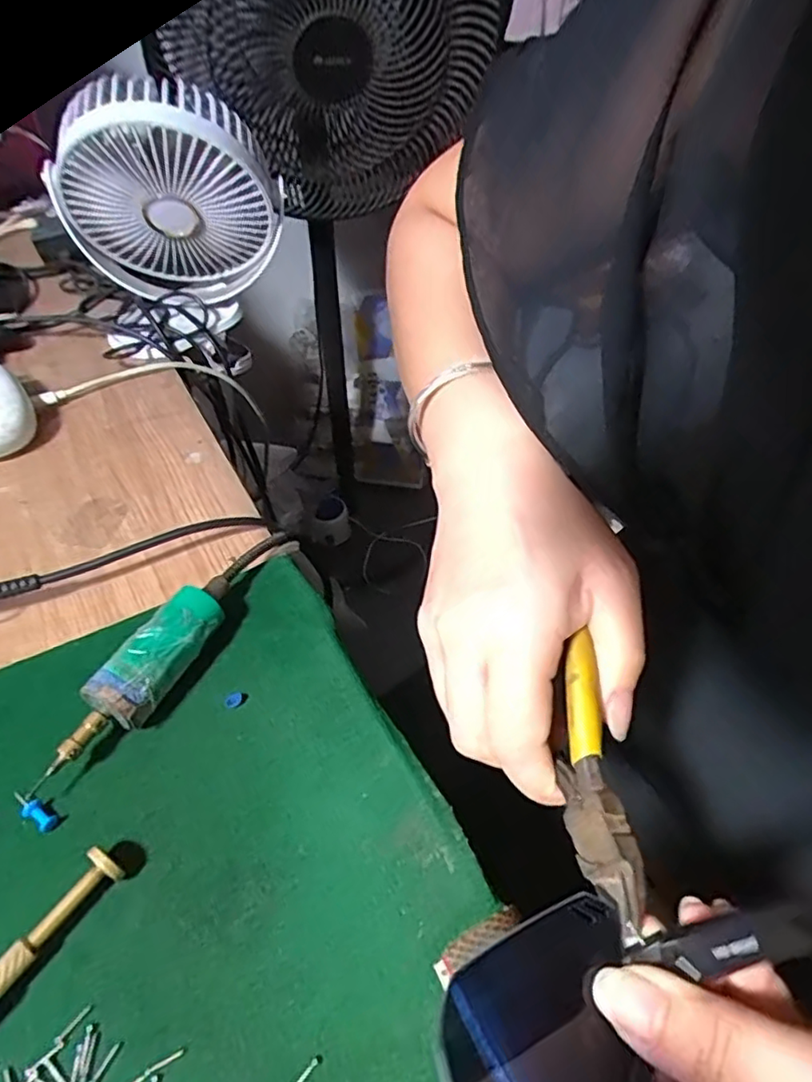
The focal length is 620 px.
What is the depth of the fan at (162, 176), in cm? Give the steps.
Edge pixels: (44, 185), (282, 187)
True size across the view ≈ 17.9 cm
Size in the image = √((282 − 44)² + (187 − 185)²) = 238 px
Distance from the camera = focal length × true size ÷ size in the image = 620 × 17.9 ÷ 238 = 46.6 cm
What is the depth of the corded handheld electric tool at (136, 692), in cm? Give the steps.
Edge pixels: (215, 597), (25, 798)
True size across the view ≈ 12.4 cm
Size in the image = √((215 − 25)² + (798 − 597)²) = 277 px
Distance from the camera = focal length × true size ÷ size in the image = 620 × 12.4 ÷ 277 = 27.8 cm
